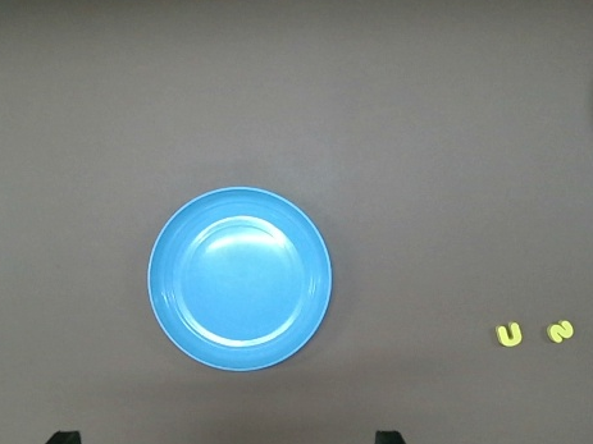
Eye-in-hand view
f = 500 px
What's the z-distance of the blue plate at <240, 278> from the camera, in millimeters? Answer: 544 millimeters
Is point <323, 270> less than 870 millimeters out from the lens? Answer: Yes
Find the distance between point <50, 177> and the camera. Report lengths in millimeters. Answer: 553 millimeters
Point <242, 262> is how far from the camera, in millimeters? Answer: 546 millimeters
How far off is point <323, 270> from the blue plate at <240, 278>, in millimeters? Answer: 92 millimeters
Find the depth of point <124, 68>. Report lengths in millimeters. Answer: 568 millimeters
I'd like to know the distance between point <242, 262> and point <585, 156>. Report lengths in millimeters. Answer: 399 millimeters
